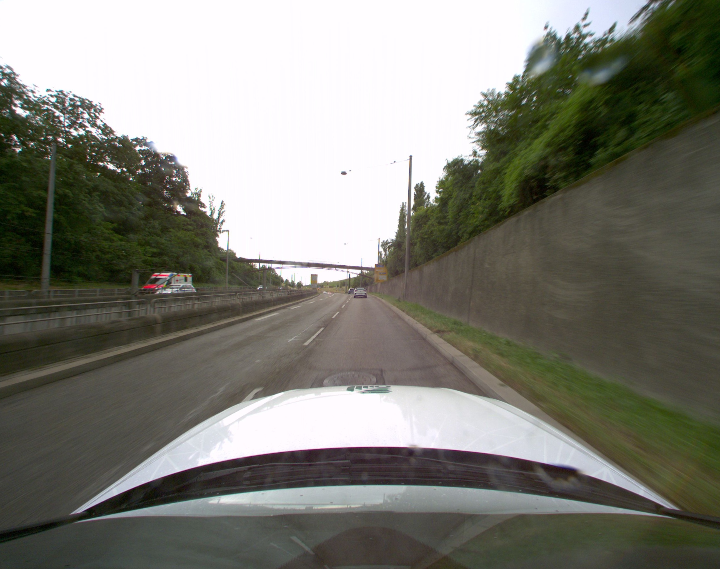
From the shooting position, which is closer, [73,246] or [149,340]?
[149,340]

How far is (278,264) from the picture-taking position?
229ft

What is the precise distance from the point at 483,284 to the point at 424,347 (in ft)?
8.57

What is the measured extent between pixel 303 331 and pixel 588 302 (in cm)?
766

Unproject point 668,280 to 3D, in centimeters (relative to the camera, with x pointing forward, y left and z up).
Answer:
(295, -332, 3)

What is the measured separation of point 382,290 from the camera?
43.5 meters

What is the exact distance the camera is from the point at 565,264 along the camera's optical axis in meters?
4.51

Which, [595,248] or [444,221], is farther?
[444,221]

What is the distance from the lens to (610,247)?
12.2 ft

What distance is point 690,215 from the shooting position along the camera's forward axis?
9.26 feet

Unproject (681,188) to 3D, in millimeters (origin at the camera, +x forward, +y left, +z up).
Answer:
(2931, -3439, 1012)

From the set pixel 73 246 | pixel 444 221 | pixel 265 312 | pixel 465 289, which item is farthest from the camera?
pixel 73 246

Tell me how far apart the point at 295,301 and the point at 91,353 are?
18.9 metres

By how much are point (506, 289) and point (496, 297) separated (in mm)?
485

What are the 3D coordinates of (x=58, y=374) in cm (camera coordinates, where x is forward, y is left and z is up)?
(446, 507, -150)

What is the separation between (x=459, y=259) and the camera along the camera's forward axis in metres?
9.94

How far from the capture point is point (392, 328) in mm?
9517

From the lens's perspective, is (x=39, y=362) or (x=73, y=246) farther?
(x=73, y=246)

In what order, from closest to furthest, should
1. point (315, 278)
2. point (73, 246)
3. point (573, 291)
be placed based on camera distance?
point (573, 291), point (73, 246), point (315, 278)

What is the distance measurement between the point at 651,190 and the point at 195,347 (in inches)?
353

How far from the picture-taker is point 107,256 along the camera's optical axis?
25.9 metres

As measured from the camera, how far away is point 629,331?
3318 mm

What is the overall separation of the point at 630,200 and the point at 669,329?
1.67m
